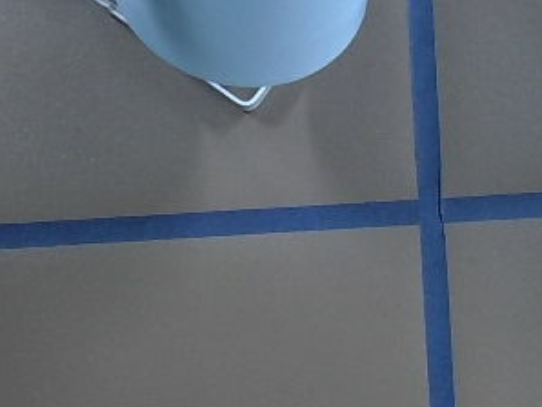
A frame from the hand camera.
The range from the camera to the surface at <484, 168> is 32.9 cm.
From where the picture was taken, the surface at <30, 344> is about 33.0 cm away.
The surface at <239, 197> is at a depth of 33.1 cm.
The camera is separated from the surface at <64, 40> by 33.6 cm.
Looking through the camera, the surface at <148, 357> is about 32.9 cm away.
From the viewpoint of this photo, the surface at <313, 197> is 33.1 cm away.
The surface at <24, 295> appears at a camera distance of 33.1 cm.
